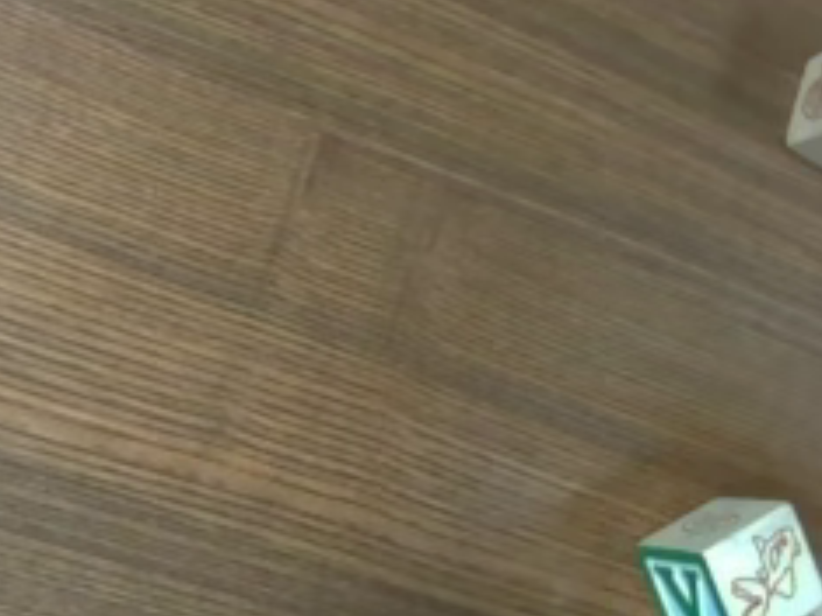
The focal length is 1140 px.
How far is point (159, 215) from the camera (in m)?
0.273
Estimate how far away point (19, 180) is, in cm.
26.3
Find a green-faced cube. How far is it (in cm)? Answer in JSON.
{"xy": [732, 572], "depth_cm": 28.3}
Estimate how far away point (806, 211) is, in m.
0.332
